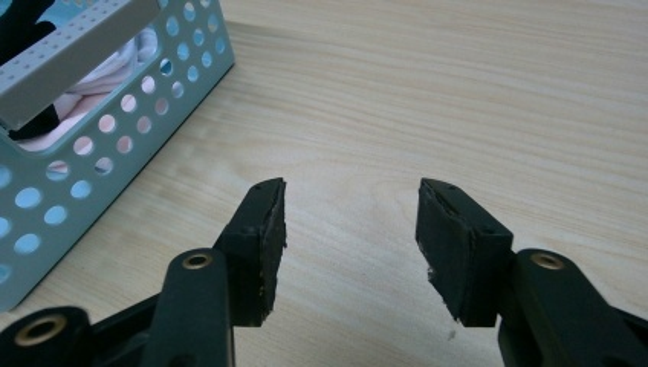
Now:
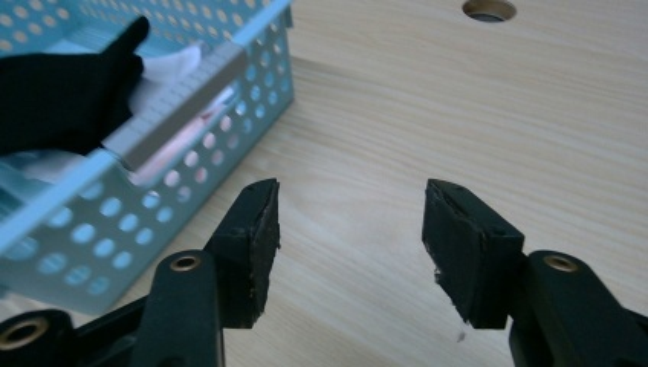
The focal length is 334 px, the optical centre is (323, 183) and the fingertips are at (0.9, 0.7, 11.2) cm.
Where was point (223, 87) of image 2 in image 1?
[134, 37]
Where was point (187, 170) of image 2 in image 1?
[103, 137]
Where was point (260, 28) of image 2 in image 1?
out of view
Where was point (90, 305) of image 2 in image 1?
out of view
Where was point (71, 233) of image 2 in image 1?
out of view
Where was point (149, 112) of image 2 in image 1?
[25, 55]
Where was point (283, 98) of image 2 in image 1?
[221, 62]
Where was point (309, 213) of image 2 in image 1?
[252, 178]
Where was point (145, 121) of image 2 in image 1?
[21, 65]
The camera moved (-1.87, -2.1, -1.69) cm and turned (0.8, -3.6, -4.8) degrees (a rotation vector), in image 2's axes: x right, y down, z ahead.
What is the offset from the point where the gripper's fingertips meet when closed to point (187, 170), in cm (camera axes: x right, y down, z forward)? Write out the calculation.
Same point in image 1: (103, 137)
Lens distortion: small
With the camera's turn undone = (103, 137) rotated by (-0.8, 3.6, 4.8) degrees = (137, 127)
Shift in x = 137 - 187 = -50 px
Pixels from centre = 137 - 323 = -186 px
Depth = (focal length * move right - pixels from centre * move ahead) / shift = (334 * (-1.87) - (-186) * (-1.69)) / (-50) = (-624.58 - 314.34) / (-50) = -938.92 / (-50) = 18.8 cm
Right of the camera = (x - centre x) * depth / focal length = (187 - 323) * 18.8 / 334 = -7.7 cm
Down from the camera = (y - centre y) * depth / focal length = (170 - 183) * 18.8 / 334 = -0.7 cm
Offset = (right, down, depth) - fingertips = (-7.7, -0.7, 18.8) - (0.9, 0.7, 11.2) = (-8.6, -1.4, 7.6) cm
If I closed now, would that point be between the fingertips? no
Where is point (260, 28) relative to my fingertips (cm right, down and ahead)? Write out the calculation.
Same point in image 1: out of view, so can't triangulate
Depth: about 17.5 cm
Right of the camera = (x - centre x) * depth / focal length = (260 - 323) * 17.5 / 334 = -3.3 cm
Down from the camera = (y - centre y) * depth / focal length = (28 - 183) * 17.5 / 334 = -8.1 cm
Offset = (right, down, depth) - fingertips = (-3.3, -8.1, 17.5) - (0.9, 0.7, 11.2) = (-4.2, -8.8, 6.3) cm
If I closed now, would that point be between the fingertips? no
